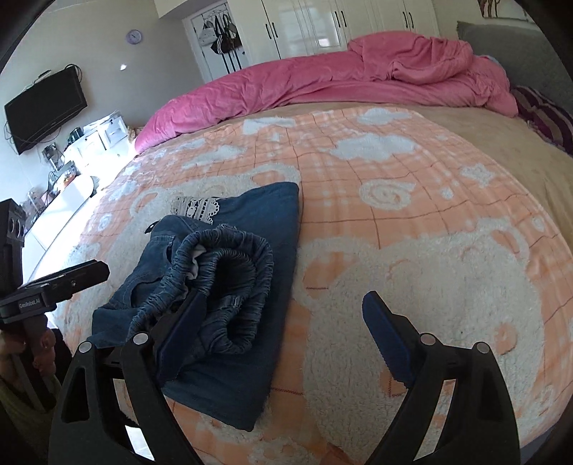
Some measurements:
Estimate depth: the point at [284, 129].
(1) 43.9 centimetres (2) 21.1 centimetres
1
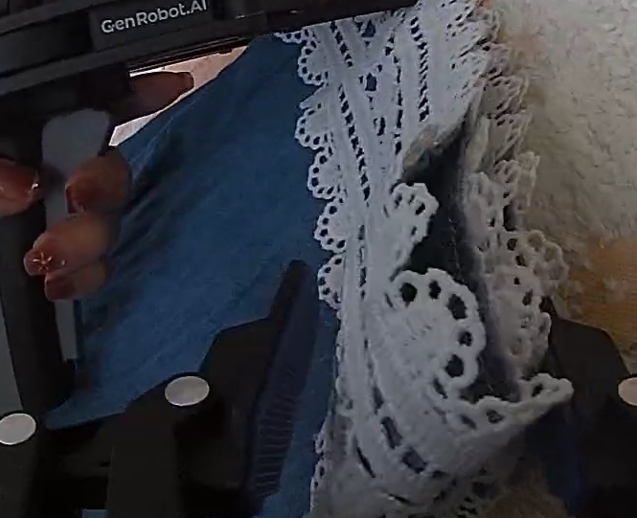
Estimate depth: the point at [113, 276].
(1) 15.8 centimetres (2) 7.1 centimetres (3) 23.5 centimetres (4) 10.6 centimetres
3
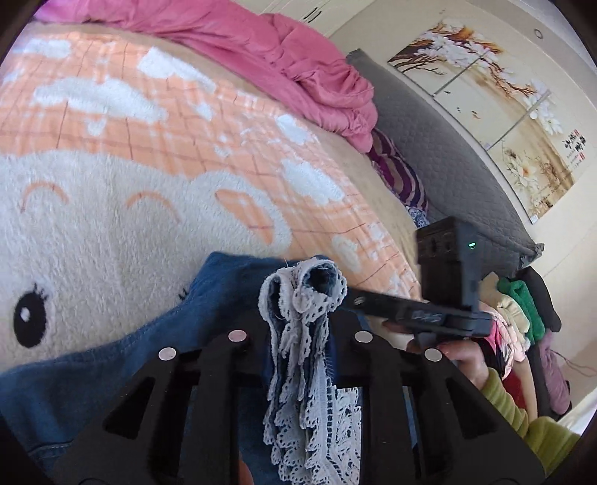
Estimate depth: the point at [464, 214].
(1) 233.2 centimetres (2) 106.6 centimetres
2
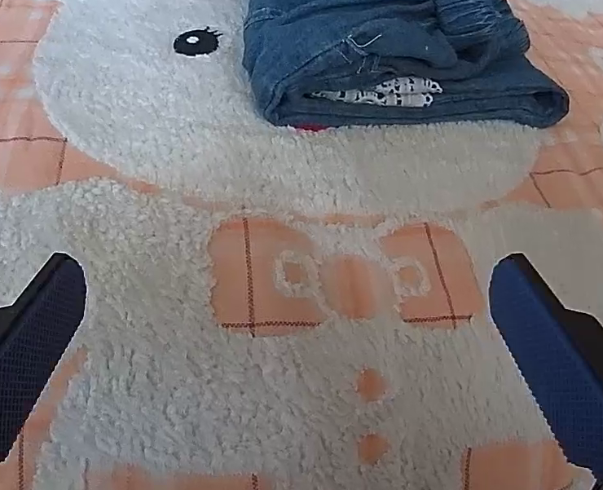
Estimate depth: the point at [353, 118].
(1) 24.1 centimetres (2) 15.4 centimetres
1
